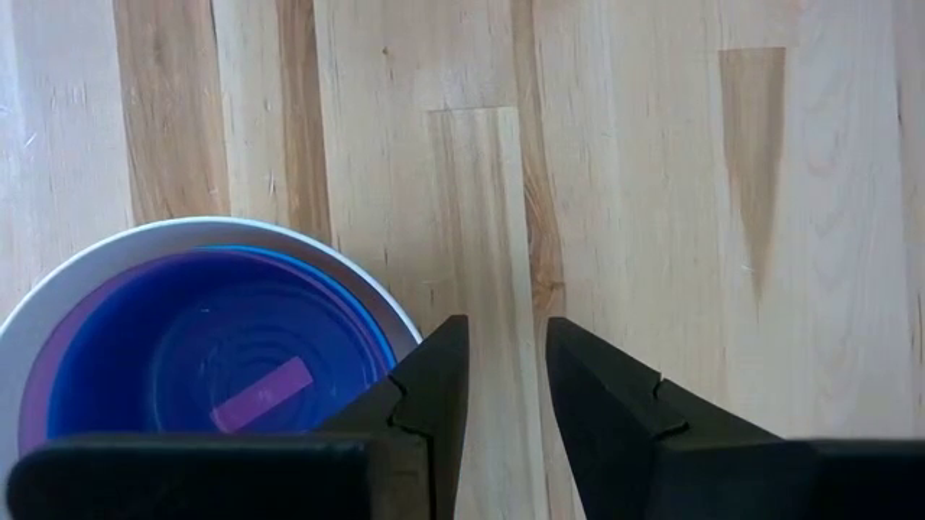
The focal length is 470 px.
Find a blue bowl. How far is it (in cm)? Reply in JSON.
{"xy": [229, 345], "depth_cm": 19.5}
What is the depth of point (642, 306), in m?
0.216
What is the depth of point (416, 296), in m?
0.213
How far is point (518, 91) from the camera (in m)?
0.213
